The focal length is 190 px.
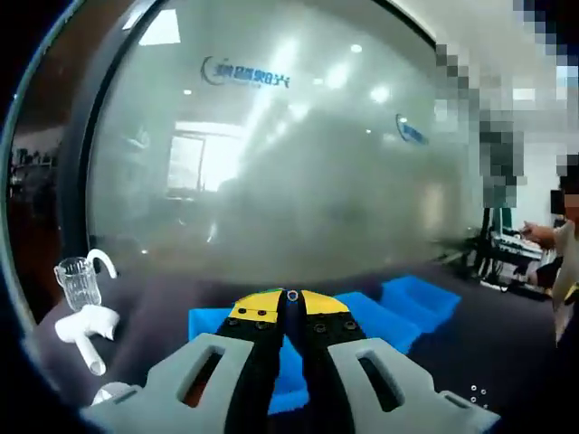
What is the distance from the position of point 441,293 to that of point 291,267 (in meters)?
0.390

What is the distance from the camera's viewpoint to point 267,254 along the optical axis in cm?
47.1

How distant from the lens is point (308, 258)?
0.510 m

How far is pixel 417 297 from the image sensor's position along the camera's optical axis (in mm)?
371

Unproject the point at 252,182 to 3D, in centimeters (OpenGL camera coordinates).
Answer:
(-9.9, 6.6, -43.9)

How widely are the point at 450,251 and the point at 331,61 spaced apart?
1.152 meters

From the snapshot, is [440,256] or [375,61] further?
[440,256]

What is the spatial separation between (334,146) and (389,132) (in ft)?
0.789

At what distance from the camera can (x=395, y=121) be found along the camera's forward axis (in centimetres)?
56.5

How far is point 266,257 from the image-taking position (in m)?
0.471

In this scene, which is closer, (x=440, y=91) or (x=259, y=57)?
(x=259, y=57)

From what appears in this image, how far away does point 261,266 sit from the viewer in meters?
0.469

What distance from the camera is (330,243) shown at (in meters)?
0.527

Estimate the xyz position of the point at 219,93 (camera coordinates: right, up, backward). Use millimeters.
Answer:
(-185, 284, -380)

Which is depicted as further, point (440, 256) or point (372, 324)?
point (440, 256)

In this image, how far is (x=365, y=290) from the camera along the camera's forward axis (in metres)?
0.476

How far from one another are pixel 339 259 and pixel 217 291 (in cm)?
34.9

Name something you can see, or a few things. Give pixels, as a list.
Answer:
- clear cup (80, 282)
- frosted glass wall (271, 163)
